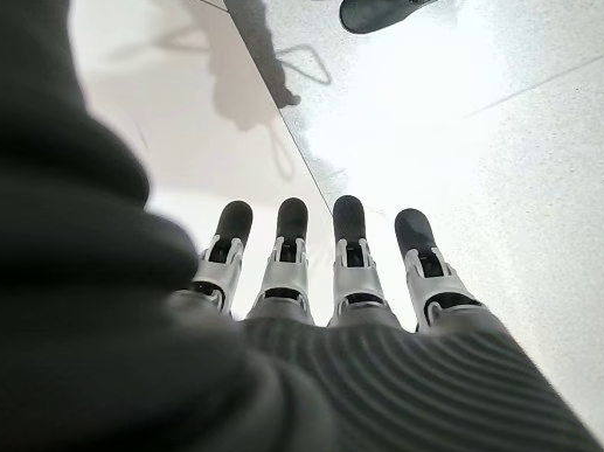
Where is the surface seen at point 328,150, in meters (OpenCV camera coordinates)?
(0.047, -0.136, 0.615)

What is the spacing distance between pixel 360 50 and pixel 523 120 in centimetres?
28.0

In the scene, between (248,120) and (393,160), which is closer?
(248,120)

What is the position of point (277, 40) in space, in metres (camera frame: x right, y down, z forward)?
(-0.040, -0.301, 0.554)

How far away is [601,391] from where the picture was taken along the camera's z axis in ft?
2.357

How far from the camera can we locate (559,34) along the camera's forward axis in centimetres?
50.1

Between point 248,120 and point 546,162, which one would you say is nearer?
point 248,120

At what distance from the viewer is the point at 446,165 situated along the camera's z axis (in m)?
0.598

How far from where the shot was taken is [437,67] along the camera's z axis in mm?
540

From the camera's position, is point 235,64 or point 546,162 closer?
point 235,64

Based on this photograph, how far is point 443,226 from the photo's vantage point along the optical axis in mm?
641

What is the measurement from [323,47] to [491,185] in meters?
0.364

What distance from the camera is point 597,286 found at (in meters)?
0.641

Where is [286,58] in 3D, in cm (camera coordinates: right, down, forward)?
(-2.5, -27.5, 56.3)

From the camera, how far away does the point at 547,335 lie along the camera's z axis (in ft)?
2.266

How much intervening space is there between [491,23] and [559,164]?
0.248 metres

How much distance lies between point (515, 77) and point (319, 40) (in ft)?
0.999

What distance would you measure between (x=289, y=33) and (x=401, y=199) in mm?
339

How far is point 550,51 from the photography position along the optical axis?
0.511 meters

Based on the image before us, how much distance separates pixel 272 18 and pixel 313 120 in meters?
0.172

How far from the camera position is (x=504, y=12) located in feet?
1.640
